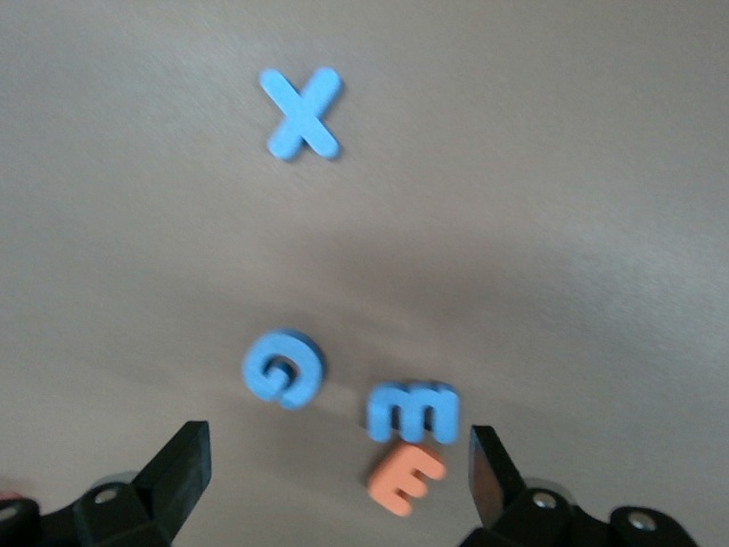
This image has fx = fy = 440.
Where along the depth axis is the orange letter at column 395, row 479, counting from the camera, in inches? 7.5 inches
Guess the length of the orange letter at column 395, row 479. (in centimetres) 3.3 centimetres
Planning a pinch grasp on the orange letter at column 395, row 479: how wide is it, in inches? 0.9 inches
